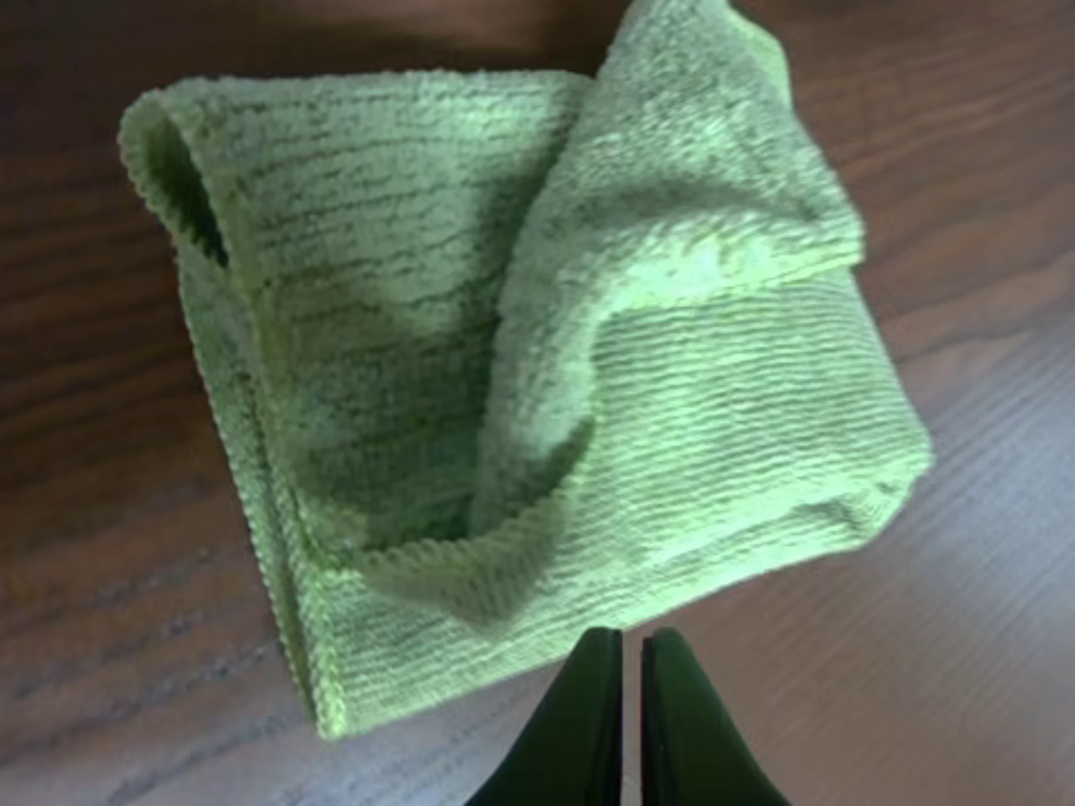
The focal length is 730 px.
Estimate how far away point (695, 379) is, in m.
0.133
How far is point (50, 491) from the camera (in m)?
0.124
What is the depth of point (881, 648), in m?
0.224
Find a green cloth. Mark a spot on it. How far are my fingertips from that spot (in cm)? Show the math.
Where the fingertips would meet: at (618, 660), depth: about 9.5 cm
Green cloth: at (563, 413), depth: about 11.2 cm
Ahead = object depth - fingertip depth = 11.2 - 9.5 = 1.7 cm
Right of the fingertips: about -0.9 cm
Down from the fingertips: about -3.2 cm
Straight-line distance = sqrt(ahead^2 + right^2 + down^2) = sqrt(1.7^2 + (-0.9)^2 + (-3.2)^2) = 3.7 cm
